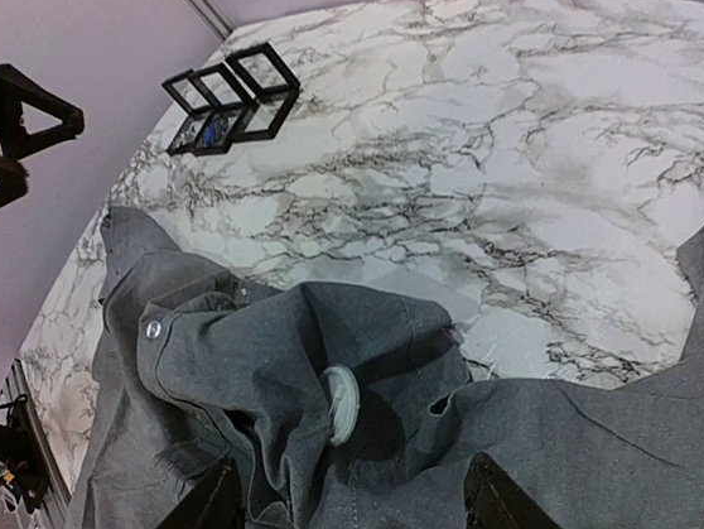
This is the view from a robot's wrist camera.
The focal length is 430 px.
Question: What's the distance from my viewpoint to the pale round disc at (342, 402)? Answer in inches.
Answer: 7.8 in

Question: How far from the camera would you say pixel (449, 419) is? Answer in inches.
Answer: 8.0 in

